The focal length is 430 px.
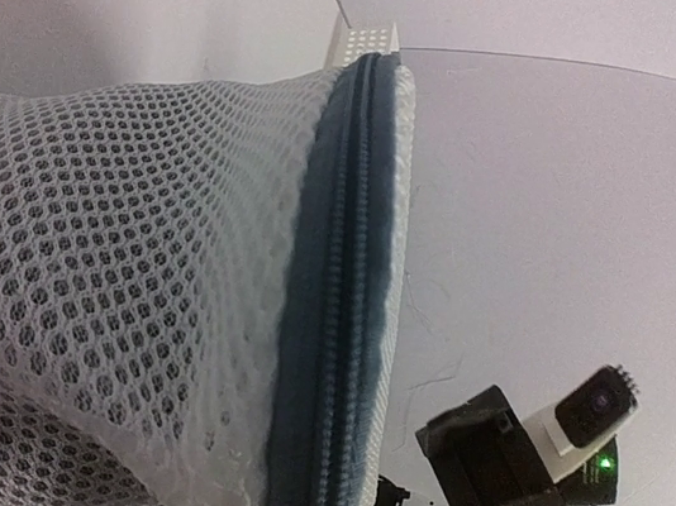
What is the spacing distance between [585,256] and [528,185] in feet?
0.543

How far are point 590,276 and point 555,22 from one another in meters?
0.452

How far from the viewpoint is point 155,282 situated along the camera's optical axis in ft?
0.221

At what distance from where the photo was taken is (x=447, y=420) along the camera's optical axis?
236 mm

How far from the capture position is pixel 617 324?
0.665m

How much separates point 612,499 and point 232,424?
0.348 metres

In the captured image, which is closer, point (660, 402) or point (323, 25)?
point (323, 25)

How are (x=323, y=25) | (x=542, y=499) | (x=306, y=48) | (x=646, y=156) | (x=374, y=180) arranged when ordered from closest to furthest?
1. (x=374, y=180)
2. (x=542, y=499)
3. (x=306, y=48)
4. (x=323, y=25)
5. (x=646, y=156)

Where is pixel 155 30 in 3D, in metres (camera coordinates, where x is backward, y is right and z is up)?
(-0.219, -0.107, 0.133)

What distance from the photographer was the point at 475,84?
773 millimetres

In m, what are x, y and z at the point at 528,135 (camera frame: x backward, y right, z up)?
(-0.740, 0.358, 0.219)

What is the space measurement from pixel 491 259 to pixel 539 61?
1.370 feet

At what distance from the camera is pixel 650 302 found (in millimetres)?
653

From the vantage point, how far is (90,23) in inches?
6.68

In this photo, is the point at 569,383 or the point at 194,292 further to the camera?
the point at 569,383

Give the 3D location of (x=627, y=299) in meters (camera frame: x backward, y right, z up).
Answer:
(-0.665, 0.528, -0.080)

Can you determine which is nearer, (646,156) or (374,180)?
(374,180)

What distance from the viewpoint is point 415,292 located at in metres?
0.758

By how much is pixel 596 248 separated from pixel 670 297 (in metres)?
0.184

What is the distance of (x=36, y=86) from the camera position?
0.483ft

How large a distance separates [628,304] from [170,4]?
31.83 inches

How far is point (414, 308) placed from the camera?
2.477 ft

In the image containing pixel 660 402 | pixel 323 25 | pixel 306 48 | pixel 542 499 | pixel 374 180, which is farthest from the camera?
pixel 660 402
